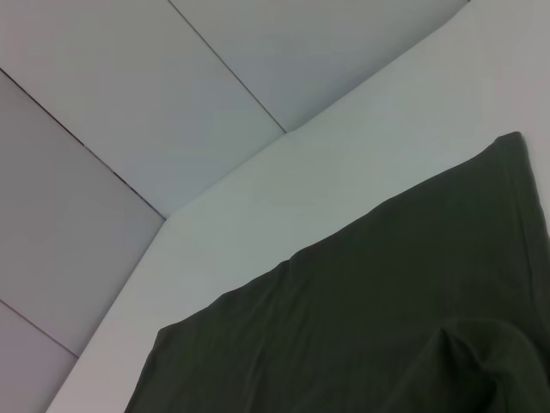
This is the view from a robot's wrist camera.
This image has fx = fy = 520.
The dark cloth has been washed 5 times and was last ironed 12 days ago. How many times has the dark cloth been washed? The dark cloth has been washed 5 times.
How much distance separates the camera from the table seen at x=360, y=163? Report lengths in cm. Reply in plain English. Its depth is about 66.7 cm.
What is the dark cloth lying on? A plain white surface.
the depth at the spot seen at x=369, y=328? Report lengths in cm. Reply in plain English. That's 41.4 cm.
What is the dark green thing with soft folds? It is a piece of cloth, possibly a garment or a towel.
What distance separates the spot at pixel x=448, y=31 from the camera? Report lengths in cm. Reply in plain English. Around 80.1 cm.
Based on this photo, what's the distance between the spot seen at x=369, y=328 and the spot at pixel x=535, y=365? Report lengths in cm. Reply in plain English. 16.0 cm or so.
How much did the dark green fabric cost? The photo can't tell me what the fabric cost.
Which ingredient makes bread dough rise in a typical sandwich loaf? Yeast.
